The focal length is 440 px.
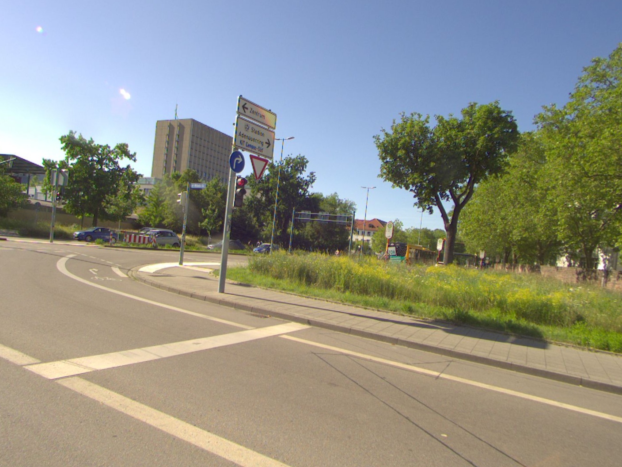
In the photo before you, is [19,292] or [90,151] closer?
[19,292]

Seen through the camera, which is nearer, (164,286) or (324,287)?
(164,286)

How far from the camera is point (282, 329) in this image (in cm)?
867

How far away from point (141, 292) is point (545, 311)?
1078cm

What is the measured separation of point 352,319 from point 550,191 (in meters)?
30.4

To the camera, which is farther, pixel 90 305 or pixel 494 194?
pixel 494 194

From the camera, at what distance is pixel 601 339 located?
10014 millimetres

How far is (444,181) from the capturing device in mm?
25403

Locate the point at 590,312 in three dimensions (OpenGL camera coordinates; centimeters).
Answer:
(750, -208, -1247)

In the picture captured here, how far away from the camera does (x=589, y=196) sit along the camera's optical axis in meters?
37.9

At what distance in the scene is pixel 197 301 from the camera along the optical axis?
35.5 ft

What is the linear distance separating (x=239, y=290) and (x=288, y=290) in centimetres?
156

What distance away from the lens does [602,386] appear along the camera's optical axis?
7340 millimetres

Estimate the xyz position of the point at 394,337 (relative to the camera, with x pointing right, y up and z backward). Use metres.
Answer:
(1.68, -2.03, -8.98)

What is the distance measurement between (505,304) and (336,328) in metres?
5.59

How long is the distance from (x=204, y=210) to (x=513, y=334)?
6215cm

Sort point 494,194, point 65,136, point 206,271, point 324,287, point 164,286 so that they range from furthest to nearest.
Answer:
point 494,194
point 65,136
point 206,271
point 324,287
point 164,286

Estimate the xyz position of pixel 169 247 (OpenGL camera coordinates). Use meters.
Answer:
(-11.48, -1.12, -34.38)

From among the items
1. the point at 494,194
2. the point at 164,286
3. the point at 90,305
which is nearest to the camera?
the point at 90,305

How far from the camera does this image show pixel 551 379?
7611 millimetres

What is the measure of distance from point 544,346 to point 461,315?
203 centimetres

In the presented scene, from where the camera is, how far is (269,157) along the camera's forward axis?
12926 mm

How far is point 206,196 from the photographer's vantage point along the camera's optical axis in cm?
7887
